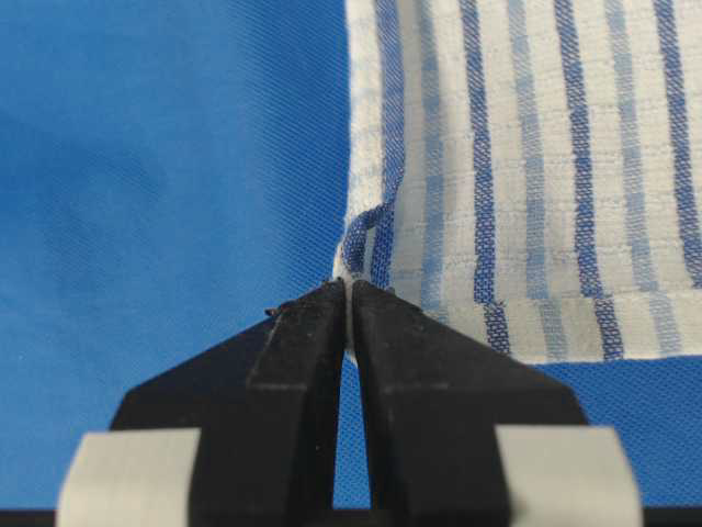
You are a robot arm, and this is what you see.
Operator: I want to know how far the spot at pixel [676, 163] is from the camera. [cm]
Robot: 18.5 centimetres.
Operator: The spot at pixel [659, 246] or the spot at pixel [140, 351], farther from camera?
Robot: The spot at pixel [140, 351].
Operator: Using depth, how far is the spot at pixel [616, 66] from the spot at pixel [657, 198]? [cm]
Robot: 3.6 centimetres.
